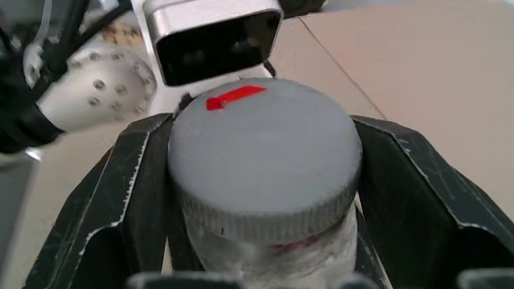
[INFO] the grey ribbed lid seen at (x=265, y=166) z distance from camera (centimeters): 8
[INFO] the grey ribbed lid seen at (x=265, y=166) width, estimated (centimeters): 4
